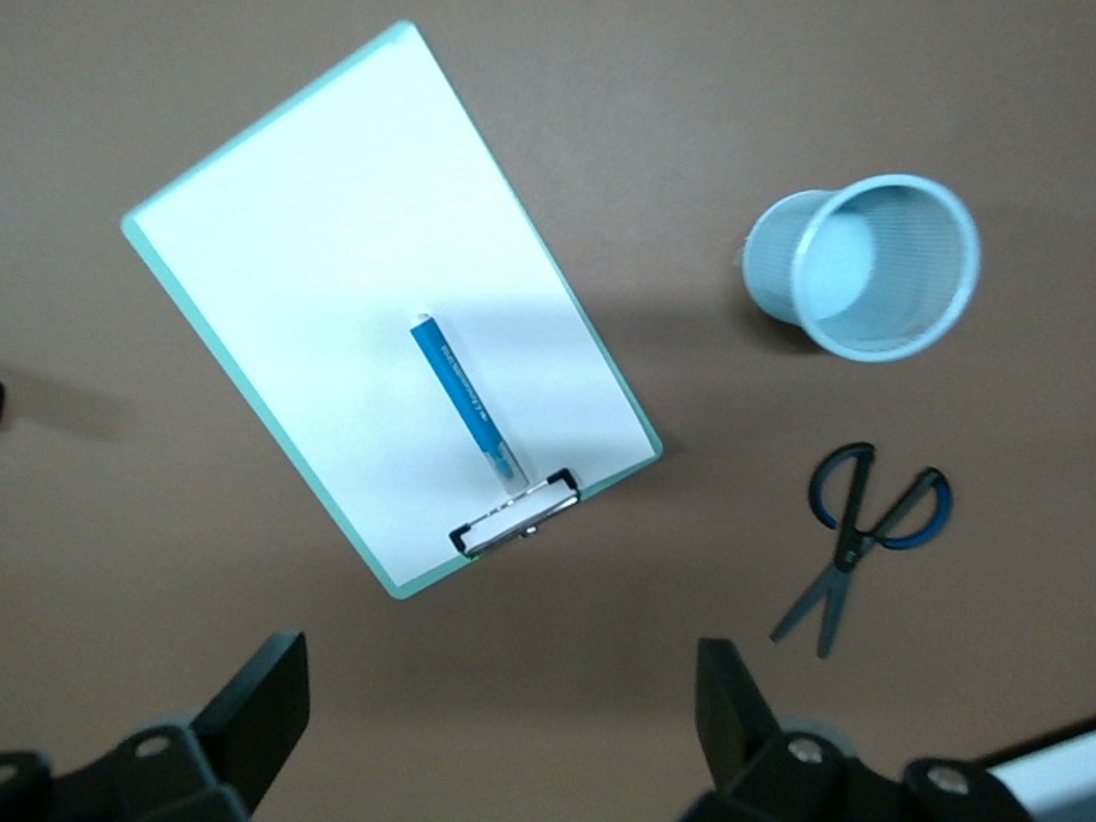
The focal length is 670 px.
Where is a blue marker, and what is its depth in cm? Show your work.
Position in the image: (428, 334)
Edge pixels: (419, 320), (518, 490)
Apparent size = sqrt((518 - 419)^2 + (490 - 320)^2) = 197 px
Physical size: about 13.1 cm
Depth = focal length * physical size / apparent size = 670 * 13.1 / 197 = 44.6 cm
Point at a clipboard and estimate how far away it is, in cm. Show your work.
Position in the image: (360, 213)
Edge pixels: (262, 119), (540, 520)
Apparent size = sqrt((540 - 262)^2 + (520 - 119)^2) = 488 px
Physical size: about 30.6 cm
Depth = focal length * physical size / apparent size = 670 * 30.6 / 488 = 42.0 cm
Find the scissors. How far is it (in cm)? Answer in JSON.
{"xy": [853, 543], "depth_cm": 45.8}
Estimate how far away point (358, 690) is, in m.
0.500
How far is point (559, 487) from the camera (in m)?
0.448
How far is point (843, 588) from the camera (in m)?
0.470
